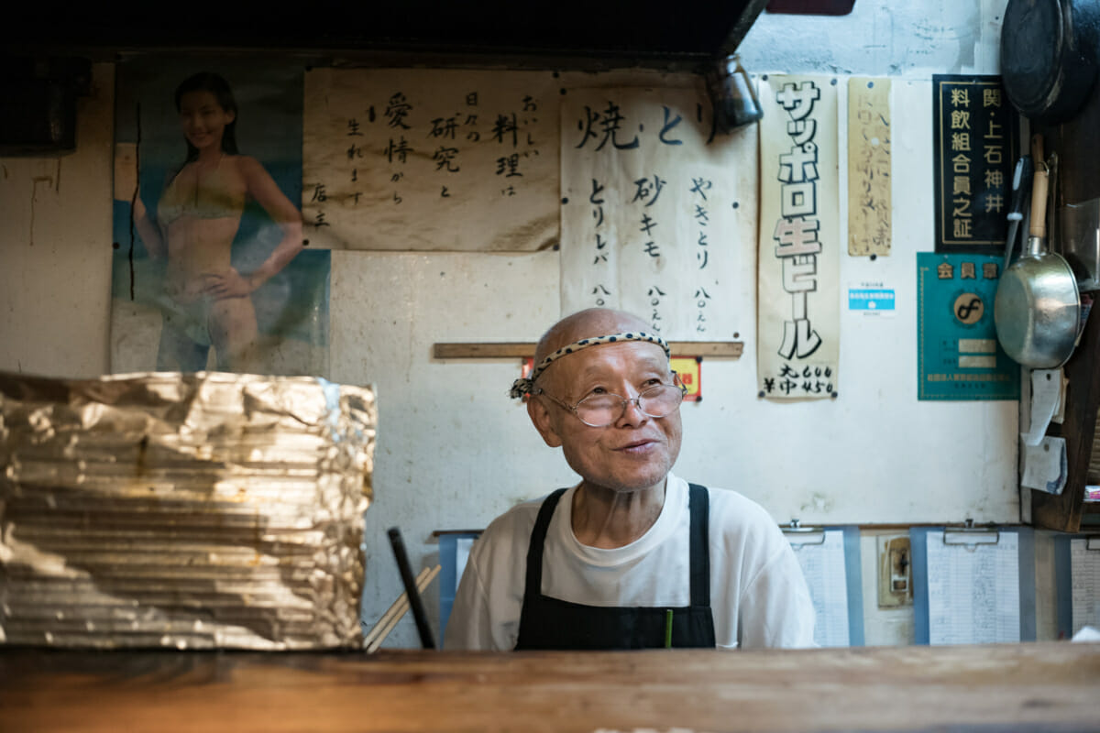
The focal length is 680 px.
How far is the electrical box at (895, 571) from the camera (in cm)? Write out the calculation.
Opposite edges: (892, 536), (895, 608)
True size ≈ 25.8 cm
Size in the image = √((895 - 892)² + (608 - 536)²) = 72 px
Distance = focal length · true size / size in the image = 680 · 25.8 / 72 = 243.7 cm
